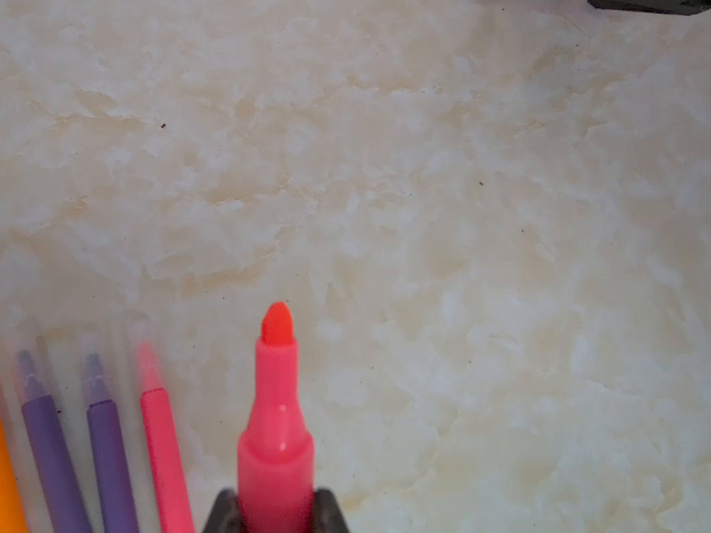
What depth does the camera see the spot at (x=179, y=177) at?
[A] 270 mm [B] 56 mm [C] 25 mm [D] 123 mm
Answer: [A]
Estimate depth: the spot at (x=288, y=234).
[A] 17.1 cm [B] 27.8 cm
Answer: [B]
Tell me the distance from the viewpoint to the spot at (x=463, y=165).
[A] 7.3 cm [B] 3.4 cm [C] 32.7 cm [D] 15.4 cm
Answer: [C]
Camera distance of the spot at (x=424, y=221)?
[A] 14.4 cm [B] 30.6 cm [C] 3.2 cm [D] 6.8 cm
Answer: [B]
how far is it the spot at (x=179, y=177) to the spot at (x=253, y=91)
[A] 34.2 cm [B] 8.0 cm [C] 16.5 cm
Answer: [B]
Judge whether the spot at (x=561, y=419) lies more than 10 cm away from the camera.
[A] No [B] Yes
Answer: [B]
